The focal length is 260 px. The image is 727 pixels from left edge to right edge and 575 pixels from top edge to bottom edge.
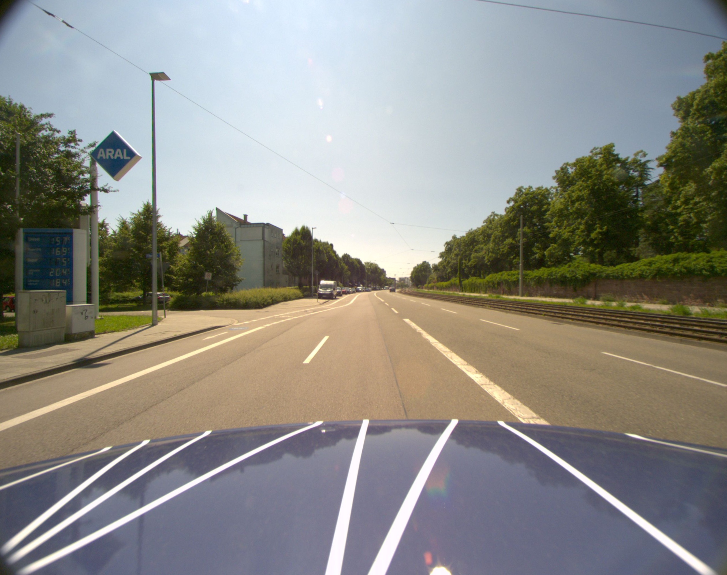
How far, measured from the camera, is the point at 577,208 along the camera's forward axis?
85.7 ft

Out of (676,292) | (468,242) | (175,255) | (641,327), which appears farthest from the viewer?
(468,242)

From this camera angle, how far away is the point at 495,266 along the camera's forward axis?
48.4 m

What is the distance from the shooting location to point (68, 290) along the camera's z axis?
8.95 meters

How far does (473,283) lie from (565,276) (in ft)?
85.9

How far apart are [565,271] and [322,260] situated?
106 feet

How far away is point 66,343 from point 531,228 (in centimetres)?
4344

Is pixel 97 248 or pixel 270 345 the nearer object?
pixel 270 345

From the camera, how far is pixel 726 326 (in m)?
10.0

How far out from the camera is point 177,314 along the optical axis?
60.5 ft

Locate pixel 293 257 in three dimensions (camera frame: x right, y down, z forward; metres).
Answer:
(-9.90, -4.26, 37.29)

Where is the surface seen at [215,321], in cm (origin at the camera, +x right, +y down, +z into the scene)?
(-795, 180, 1418)

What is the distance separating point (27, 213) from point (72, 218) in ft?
4.71

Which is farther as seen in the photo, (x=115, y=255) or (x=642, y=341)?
(x=115, y=255)

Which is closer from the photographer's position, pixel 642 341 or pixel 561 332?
pixel 642 341

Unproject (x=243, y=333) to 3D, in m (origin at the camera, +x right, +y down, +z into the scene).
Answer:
(-4.57, 1.76, 10.10)

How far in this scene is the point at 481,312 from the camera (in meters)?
15.9

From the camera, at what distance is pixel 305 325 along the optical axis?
1169cm

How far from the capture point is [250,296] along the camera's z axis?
2150cm

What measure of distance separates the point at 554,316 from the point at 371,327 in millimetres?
9617

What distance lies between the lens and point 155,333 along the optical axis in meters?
9.66

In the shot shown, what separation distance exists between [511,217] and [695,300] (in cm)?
2508

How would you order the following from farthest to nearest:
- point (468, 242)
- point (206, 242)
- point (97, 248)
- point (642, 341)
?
point (468, 242)
point (206, 242)
point (97, 248)
point (642, 341)
